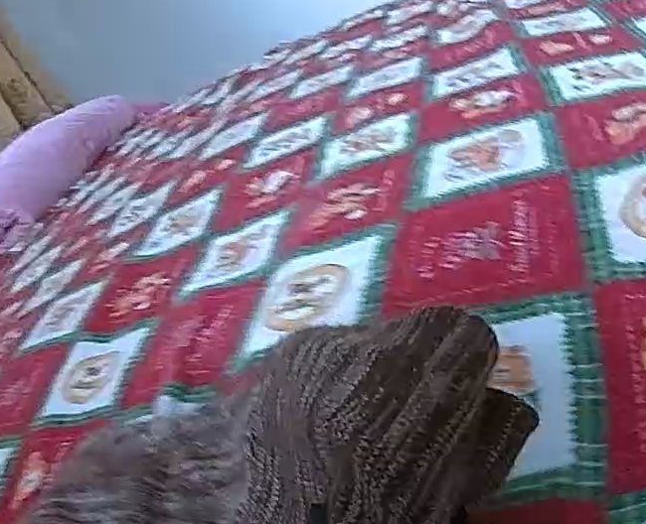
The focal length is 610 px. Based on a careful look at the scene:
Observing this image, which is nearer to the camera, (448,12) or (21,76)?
(448,12)

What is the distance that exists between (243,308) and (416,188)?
127 millimetres

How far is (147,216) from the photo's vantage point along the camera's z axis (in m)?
0.645

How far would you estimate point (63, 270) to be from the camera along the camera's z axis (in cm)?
66.4

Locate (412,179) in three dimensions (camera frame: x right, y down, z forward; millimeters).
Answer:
(56, -54, 385)

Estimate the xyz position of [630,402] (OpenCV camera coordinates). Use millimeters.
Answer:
(104, 45, 183)

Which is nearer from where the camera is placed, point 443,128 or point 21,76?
point 443,128

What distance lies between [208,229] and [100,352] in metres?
0.144

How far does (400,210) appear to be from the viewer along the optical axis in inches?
14.00

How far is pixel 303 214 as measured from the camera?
1.397 ft

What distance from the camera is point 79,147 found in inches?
46.44

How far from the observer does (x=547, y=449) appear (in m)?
0.186

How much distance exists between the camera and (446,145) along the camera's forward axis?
403 mm

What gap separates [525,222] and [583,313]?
74 millimetres

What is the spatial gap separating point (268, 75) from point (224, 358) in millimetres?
748

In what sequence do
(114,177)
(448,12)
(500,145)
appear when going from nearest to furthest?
(500,145), (448,12), (114,177)

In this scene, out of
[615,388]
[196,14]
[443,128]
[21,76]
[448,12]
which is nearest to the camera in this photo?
[615,388]

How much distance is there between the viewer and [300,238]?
1.296 ft

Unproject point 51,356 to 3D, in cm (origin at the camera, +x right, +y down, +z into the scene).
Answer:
(-22.7, 7.1, 46.8)

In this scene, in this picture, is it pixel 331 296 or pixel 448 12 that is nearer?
pixel 331 296

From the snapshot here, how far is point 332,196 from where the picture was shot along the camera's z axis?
1.405 feet

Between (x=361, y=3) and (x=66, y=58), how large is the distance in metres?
1.091

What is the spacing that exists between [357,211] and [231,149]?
0.328m
